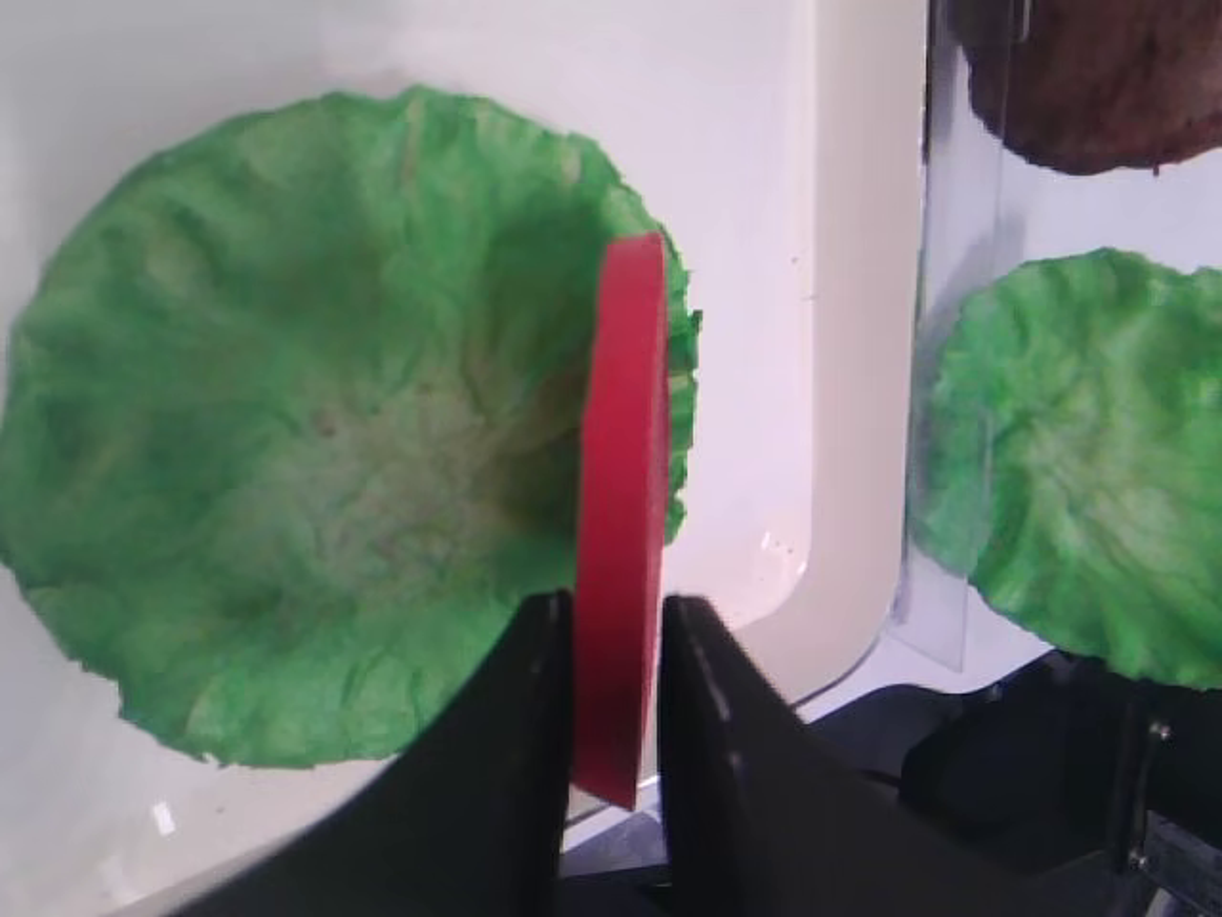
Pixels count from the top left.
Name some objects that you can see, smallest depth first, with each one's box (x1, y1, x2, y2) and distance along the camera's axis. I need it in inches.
- green lettuce leaf: [0, 88, 661, 766], 5.9 in
- brown meat patty: [962, 0, 1222, 174], 8.1 in
- white tray: [0, 0, 926, 917], 8.3 in
- clear plastic container: [890, 0, 1222, 671], 10.2 in
- green lettuce leaf: [911, 250, 1222, 688], 10.5 in

